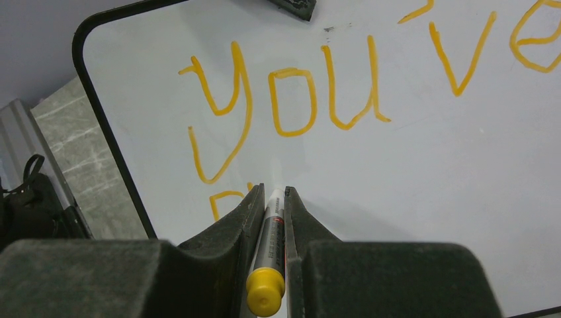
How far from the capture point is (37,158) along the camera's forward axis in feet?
1.36

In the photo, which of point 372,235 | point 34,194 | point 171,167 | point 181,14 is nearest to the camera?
point 181,14

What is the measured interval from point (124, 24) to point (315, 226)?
163mm

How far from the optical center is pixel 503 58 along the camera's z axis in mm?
181

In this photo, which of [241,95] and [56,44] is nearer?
[241,95]

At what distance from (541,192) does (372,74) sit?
154 mm

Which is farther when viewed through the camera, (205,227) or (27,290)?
(205,227)

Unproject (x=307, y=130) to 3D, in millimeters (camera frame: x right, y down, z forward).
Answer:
(15, -18, 191)

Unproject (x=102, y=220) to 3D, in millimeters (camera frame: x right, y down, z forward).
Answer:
(-244, 83, 380)

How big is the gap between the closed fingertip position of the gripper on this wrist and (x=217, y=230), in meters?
0.06

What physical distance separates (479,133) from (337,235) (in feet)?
0.40

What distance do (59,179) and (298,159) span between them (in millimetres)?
413

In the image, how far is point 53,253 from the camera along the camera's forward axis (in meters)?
0.03

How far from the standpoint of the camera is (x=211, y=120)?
186mm

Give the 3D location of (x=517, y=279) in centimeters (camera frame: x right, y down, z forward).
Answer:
(18.7, 9.8, 22.9)

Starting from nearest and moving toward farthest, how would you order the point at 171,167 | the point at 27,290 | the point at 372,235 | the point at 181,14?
the point at 27,290, the point at 181,14, the point at 171,167, the point at 372,235

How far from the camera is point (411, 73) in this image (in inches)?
7.19

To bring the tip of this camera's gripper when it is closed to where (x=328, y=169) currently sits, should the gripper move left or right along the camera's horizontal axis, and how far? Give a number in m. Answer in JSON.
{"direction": "right", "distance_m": 0.035}

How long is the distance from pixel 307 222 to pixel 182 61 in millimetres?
132

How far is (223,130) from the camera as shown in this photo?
0.19 meters

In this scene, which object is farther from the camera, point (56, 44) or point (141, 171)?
point (56, 44)

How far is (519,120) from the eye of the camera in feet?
0.63

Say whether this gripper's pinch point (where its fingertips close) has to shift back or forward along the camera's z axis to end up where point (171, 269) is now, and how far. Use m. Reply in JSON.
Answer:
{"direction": "back", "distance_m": 0.111}

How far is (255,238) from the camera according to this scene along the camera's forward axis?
0.10 metres

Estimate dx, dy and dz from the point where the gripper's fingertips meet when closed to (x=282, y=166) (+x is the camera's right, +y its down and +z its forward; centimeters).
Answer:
(0.4, -1.3, 4.8)

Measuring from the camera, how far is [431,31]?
0.18m
